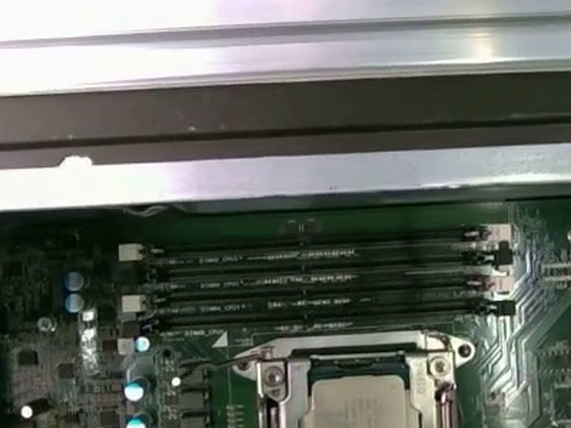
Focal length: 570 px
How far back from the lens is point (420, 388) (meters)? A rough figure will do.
Along the camera's viewing axis, point (420, 388) is 0.23m out.
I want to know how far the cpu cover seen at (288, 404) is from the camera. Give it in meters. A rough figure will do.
Relative to the camera, the cpu cover seen at (288, 404) sits at a depth of 0.23m.
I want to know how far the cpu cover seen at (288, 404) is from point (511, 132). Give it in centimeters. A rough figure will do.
The cpu cover seen at (288, 404) and point (511, 132) sit about 17cm from each other.
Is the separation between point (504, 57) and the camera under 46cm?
yes
